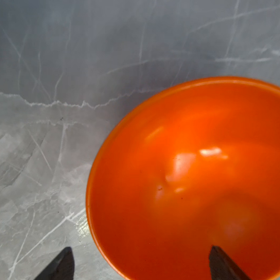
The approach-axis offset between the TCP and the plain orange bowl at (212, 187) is four centimetres.
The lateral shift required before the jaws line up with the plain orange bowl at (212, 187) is five centimetres to the right.
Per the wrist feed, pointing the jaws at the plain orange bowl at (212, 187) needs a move up.
